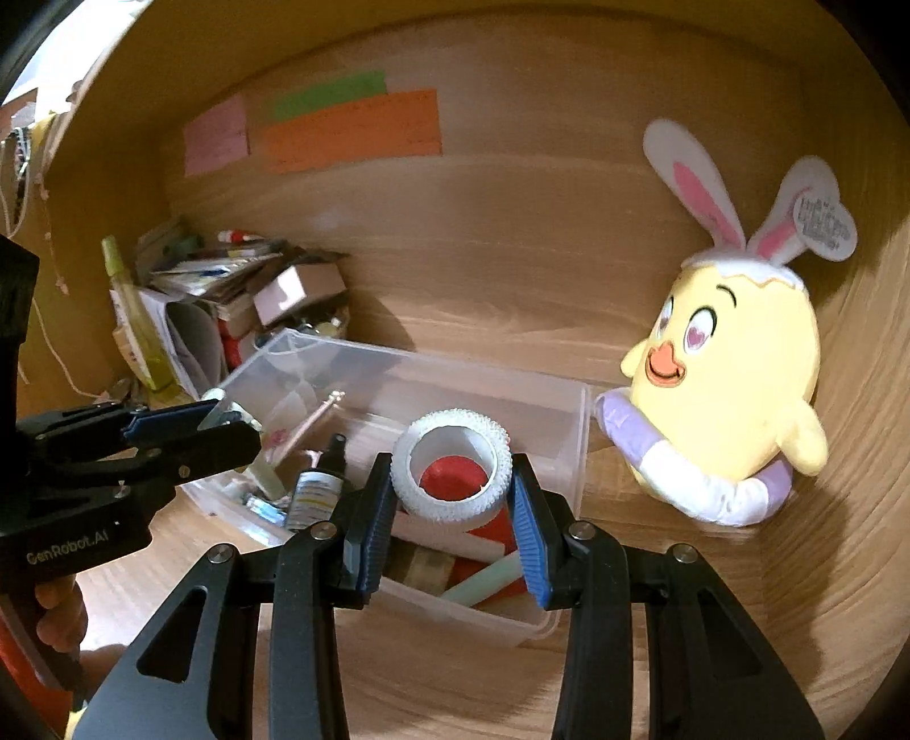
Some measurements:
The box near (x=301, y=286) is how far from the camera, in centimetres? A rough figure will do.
30 centimetres
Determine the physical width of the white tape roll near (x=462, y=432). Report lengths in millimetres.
38 millimetres
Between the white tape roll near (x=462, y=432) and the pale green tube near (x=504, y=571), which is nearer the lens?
the white tape roll
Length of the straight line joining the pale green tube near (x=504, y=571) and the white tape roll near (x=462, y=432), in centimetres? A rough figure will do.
11 centimetres
